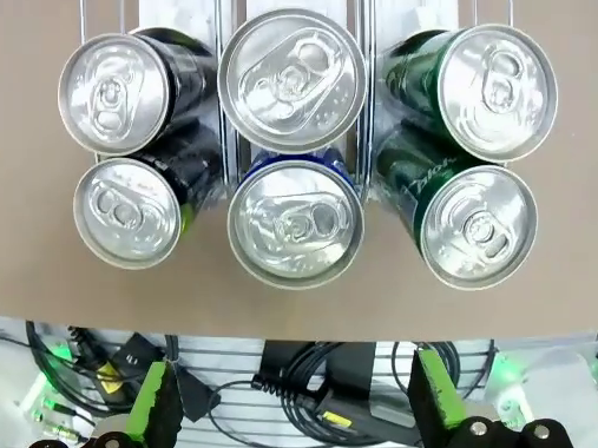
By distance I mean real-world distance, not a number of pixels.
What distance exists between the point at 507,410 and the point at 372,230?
0.410 metres

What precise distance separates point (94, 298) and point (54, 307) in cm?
4.8

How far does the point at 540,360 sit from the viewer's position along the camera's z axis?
1.695 ft

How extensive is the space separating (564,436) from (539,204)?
259 mm

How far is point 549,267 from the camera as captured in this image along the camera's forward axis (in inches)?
12.58

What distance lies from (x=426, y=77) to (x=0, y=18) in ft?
1.045

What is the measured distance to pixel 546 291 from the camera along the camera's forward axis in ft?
1.074

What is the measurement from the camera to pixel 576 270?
1.051 feet

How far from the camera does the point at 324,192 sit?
0.153 metres

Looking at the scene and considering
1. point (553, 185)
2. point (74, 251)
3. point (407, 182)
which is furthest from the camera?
point (74, 251)

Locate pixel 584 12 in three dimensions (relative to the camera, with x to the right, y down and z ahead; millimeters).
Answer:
(222, -164, 247)

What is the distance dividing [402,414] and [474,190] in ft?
1.473

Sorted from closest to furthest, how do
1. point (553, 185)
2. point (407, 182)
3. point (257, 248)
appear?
point (257, 248) < point (407, 182) < point (553, 185)

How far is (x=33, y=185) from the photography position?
30.1 centimetres

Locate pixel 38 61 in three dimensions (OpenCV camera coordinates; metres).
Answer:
(-0.195, -0.127, 0.266)

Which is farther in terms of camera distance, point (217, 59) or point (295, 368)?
point (295, 368)

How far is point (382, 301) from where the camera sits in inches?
13.05

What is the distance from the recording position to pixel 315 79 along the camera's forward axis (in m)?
0.139

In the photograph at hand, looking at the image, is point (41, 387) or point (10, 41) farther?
point (41, 387)

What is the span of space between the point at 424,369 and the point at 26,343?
0.593 meters

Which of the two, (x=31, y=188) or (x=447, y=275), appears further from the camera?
(x=31, y=188)

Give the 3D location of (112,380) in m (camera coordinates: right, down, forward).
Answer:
(-0.250, 0.210, 0.511)

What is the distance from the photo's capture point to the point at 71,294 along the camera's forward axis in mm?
336
